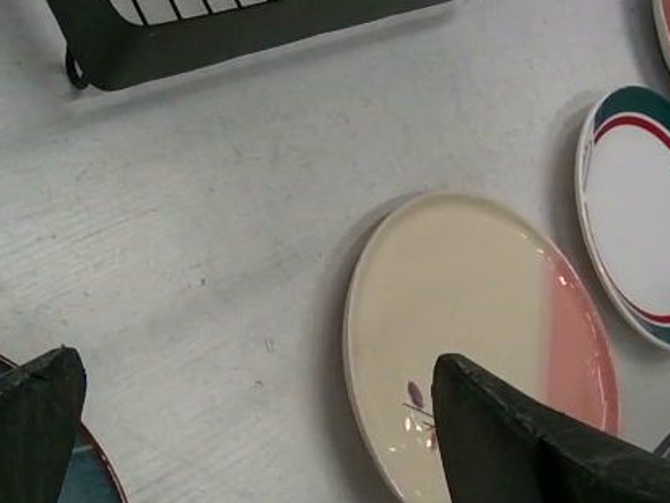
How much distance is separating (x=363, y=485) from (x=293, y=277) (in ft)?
0.37

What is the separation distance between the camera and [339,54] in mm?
378

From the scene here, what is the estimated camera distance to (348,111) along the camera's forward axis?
1.222 feet

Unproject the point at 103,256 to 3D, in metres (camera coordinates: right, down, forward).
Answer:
(-0.102, 0.002, 0.273)

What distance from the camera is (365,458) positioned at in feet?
1.08

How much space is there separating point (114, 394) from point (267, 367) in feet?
0.25

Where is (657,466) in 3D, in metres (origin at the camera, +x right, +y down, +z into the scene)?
(0.041, 0.027, 0.083)

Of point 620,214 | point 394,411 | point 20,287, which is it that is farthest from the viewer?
point 620,214

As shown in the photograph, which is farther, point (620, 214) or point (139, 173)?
point (620, 214)

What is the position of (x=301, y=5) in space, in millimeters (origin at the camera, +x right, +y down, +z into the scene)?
(-15, -107, 285)

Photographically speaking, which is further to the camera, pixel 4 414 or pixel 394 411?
pixel 394 411

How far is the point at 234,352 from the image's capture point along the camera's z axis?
0.30 metres

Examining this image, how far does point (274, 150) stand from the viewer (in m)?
0.34

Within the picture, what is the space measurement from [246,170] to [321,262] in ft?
0.20

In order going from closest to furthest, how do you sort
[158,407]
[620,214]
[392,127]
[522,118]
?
[158,407], [392,127], [522,118], [620,214]

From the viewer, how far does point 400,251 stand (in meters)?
0.37

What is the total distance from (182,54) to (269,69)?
3.29 inches

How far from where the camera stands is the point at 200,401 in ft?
0.93

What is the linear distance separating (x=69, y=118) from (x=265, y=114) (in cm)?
10.3

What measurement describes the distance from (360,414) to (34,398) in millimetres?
221

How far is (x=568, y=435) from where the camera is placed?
94 millimetres

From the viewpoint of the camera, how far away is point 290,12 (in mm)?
285

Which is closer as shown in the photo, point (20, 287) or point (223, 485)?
point (20, 287)
